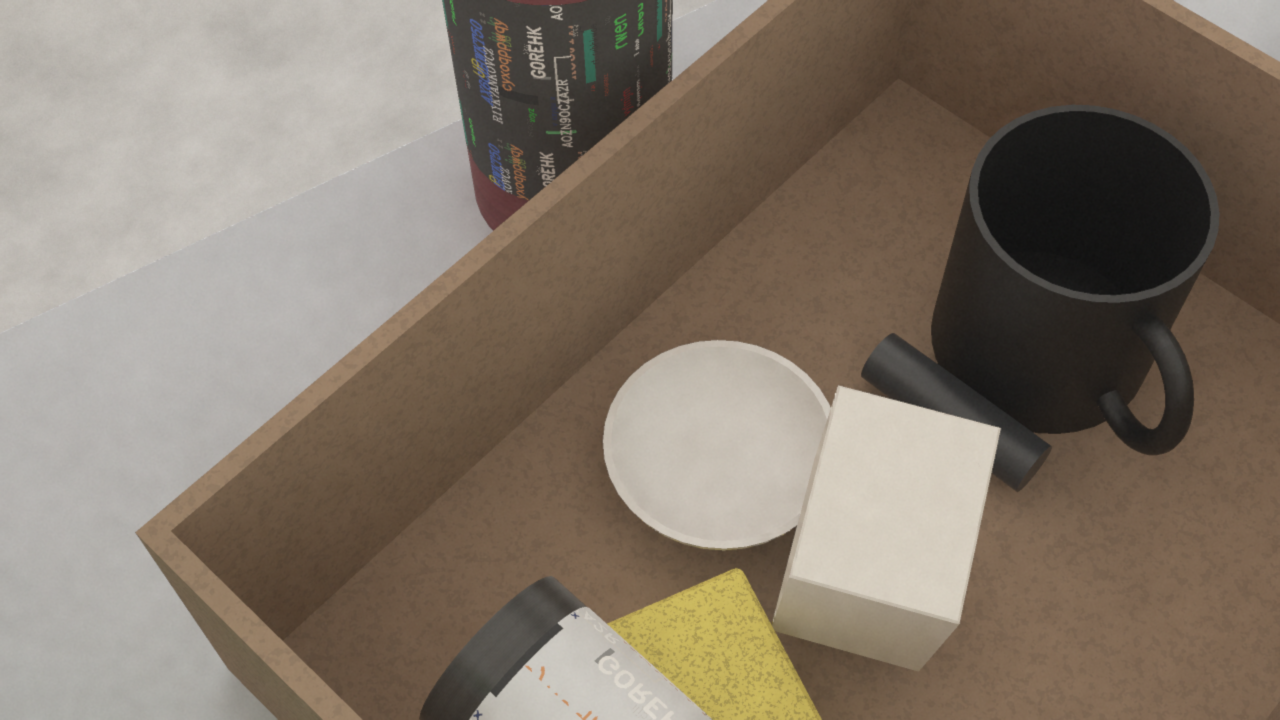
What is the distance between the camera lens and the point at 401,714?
0.568 m

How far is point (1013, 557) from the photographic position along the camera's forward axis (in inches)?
23.51

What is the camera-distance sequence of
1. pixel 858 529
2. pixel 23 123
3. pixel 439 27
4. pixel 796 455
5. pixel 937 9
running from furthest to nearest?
pixel 439 27
pixel 23 123
pixel 937 9
pixel 796 455
pixel 858 529

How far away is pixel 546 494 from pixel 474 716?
0.155m

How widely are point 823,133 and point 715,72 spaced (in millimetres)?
129

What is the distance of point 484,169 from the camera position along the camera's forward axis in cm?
64.5

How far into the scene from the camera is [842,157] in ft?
2.291

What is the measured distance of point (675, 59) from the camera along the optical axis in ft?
2.407

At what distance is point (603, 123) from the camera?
1.973ft

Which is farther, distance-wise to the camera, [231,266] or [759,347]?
[231,266]

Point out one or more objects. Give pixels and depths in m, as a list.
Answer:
- cylinder [954, 397]: 0.608 m
- bowl [715, 443]: 0.620 m

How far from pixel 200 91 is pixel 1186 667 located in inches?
28.57

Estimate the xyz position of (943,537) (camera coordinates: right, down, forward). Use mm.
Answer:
(96, 56, 497)

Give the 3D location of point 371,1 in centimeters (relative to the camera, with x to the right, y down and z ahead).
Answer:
(-18.0, -24.0, 104.8)

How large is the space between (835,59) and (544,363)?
17.8 cm

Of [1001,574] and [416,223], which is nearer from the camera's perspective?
[1001,574]

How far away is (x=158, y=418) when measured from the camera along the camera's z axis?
637mm

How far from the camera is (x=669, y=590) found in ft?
1.942
